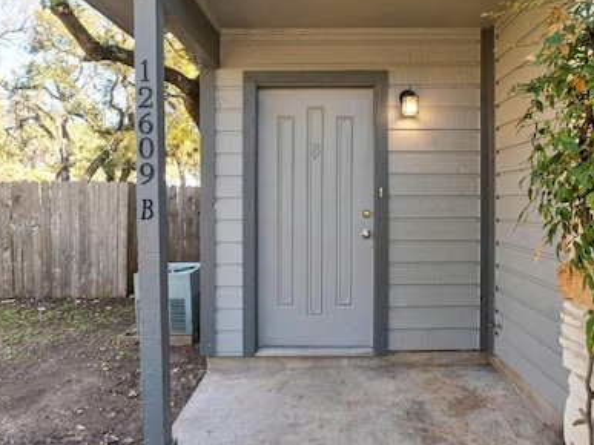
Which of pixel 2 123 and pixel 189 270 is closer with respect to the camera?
pixel 189 270

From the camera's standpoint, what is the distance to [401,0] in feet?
8.56

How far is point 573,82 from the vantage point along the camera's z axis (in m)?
1.10

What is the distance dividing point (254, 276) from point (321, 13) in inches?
72.9

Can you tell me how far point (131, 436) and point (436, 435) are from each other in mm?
1696

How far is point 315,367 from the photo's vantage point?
313cm

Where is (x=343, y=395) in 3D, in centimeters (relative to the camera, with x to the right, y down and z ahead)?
(29, 105, 269)

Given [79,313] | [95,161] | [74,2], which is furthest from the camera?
[95,161]

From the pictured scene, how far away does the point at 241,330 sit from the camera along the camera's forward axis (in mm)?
3240

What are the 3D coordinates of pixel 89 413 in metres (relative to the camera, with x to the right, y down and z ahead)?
(-1.28, 1.19, 2.88)

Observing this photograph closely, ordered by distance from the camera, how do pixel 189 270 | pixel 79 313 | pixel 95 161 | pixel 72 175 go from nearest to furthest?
pixel 189 270, pixel 79 313, pixel 95 161, pixel 72 175

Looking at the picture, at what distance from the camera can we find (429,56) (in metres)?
3.08

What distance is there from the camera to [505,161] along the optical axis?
9.20ft

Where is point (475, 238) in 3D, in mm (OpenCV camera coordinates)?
(1295, 117, 3101)

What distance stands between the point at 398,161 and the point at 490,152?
2.12ft

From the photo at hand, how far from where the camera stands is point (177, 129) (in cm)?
989

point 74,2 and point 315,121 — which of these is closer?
point 315,121

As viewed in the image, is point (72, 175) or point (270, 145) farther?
point (72, 175)

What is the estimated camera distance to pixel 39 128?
14485 mm

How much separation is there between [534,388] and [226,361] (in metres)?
2.02

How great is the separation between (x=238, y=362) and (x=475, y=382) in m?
1.62

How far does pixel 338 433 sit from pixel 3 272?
17.2 ft

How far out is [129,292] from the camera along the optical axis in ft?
18.9
